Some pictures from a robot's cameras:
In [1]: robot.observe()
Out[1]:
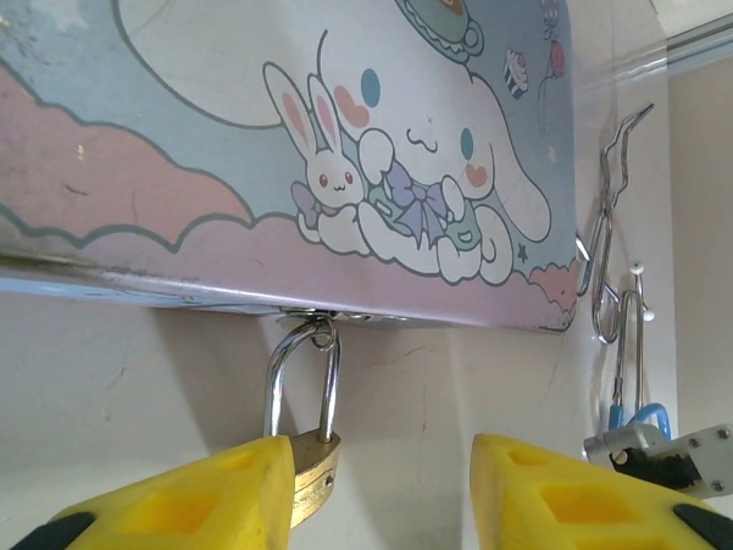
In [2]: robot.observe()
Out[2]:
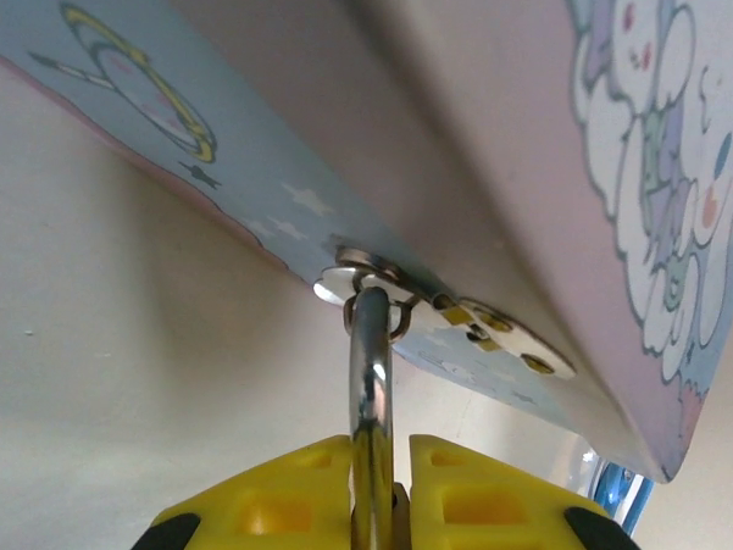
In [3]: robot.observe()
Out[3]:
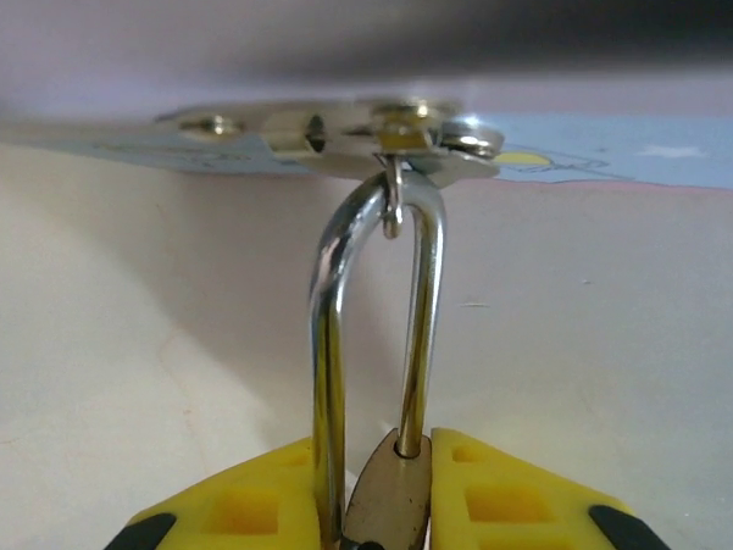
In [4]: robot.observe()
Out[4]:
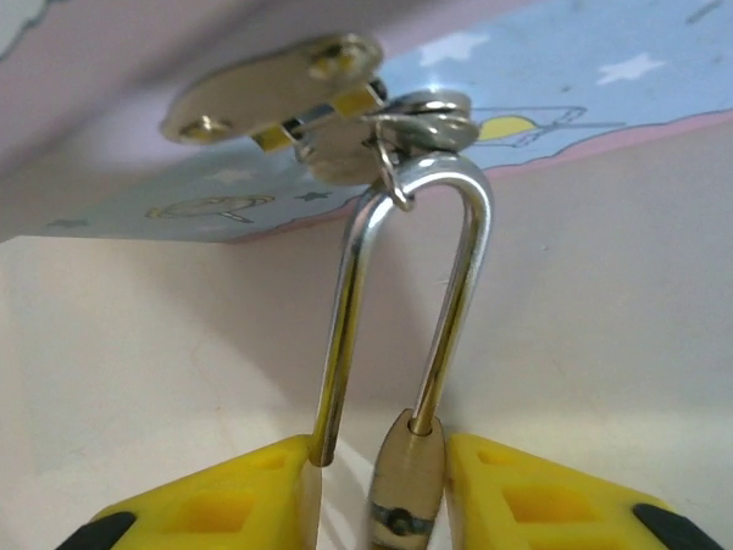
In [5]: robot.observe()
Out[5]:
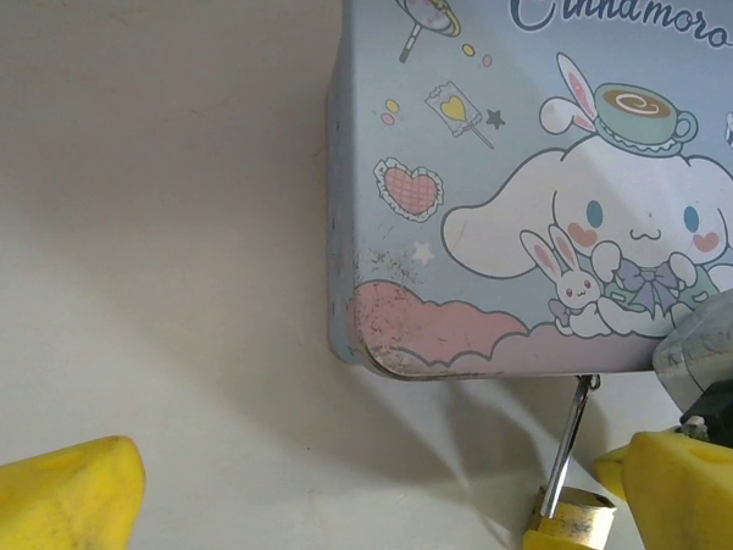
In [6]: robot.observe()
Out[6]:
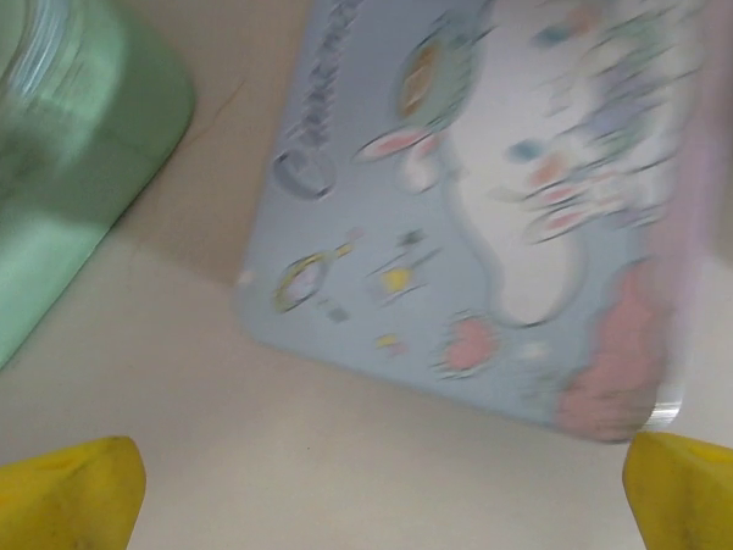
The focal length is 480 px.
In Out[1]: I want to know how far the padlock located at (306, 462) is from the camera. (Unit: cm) 14.4 centimeters
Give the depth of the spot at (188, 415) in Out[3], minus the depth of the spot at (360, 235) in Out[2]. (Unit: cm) 6.3 centimeters
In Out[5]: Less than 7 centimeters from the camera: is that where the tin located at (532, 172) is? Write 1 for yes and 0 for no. 0
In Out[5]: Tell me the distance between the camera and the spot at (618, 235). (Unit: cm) 14.1 centimeters
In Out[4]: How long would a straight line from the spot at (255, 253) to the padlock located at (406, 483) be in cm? 7.5 centimeters
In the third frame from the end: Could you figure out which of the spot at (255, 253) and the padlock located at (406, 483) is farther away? the spot at (255, 253)
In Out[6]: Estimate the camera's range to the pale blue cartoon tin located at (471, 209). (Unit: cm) 13.7 centimeters
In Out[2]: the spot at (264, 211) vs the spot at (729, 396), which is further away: the spot at (729, 396)
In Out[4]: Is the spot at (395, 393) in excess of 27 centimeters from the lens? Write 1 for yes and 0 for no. 0
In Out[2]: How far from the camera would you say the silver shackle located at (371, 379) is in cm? 7.0 centimeters
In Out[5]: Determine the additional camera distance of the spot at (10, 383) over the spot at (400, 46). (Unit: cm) 3.1 centimeters
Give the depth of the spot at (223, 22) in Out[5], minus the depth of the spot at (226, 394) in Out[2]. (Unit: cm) 9.7 centimeters
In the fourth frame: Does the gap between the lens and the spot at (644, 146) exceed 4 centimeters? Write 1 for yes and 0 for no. 1
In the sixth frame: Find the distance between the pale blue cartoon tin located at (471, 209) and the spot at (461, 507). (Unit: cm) 12.8 centimeters
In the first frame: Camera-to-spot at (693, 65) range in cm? 66.7 centimeters
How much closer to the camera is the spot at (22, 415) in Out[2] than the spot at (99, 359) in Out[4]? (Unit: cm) 10.2 centimeters
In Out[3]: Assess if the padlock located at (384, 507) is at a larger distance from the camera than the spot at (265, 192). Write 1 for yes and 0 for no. 0
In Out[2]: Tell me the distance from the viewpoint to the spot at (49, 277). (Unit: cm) 7.9 centimeters
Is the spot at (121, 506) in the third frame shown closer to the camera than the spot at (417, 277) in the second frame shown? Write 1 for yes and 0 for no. 0
